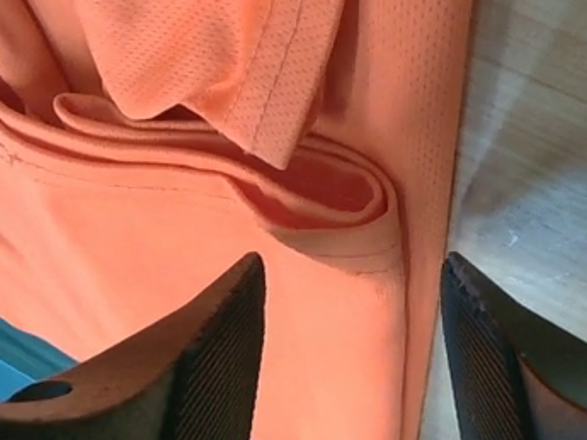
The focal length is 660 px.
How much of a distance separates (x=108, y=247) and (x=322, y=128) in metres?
0.093

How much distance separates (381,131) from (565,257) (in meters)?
0.050

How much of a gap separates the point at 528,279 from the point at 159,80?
0.093 m

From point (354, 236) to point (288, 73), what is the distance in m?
0.038

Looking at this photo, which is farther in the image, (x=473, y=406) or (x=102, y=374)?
(x=473, y=406)

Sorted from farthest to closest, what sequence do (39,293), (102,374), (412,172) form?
(39,293), (412,172), (102,374)

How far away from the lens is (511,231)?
14.1cm

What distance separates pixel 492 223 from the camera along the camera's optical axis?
14.2 centimetres

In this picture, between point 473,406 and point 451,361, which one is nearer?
point 473,406

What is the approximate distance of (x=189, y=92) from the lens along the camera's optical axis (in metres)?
0.132

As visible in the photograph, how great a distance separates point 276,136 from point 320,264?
37mm

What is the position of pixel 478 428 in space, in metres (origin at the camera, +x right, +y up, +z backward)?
(0.031, -0.034, -0.107)

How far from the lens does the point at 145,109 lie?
0.464 ft

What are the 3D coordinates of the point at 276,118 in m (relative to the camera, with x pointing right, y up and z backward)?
(-0.003, 0.019, -0.122)

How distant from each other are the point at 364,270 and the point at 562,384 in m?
0.071

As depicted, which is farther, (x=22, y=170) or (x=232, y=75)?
(x=22, y=170)

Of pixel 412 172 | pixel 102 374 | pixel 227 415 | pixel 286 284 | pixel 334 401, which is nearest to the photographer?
pixel 102 374

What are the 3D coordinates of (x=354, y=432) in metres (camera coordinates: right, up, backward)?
(0.020, -0.067, -0.212)

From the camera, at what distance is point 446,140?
125mm

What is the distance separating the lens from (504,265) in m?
0.151

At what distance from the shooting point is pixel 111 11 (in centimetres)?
12.8

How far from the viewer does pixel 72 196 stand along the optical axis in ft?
0.605

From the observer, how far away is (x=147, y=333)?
10.2 centimetres
